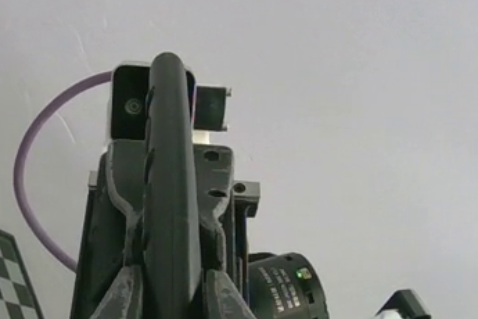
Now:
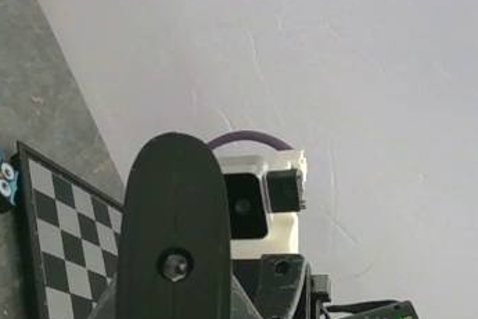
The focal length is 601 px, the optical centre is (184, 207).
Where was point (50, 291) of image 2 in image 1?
out of view
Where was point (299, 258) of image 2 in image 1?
moved
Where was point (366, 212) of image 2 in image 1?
hidden
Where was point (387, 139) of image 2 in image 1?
hidden
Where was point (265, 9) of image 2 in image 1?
[89, 7]
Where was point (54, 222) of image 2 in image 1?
out of view
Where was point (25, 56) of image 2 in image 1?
out of view
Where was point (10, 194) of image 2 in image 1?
out of view
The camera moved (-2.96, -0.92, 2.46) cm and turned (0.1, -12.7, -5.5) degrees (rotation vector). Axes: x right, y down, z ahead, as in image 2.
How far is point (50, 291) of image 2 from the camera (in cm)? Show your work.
In image 1: out of view, so can't triangulate
Depth ≈ 55.0 cm
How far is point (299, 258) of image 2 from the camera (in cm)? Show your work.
In image 1: it moved, so can't triangulate
Depth ≈ 29.1 cm
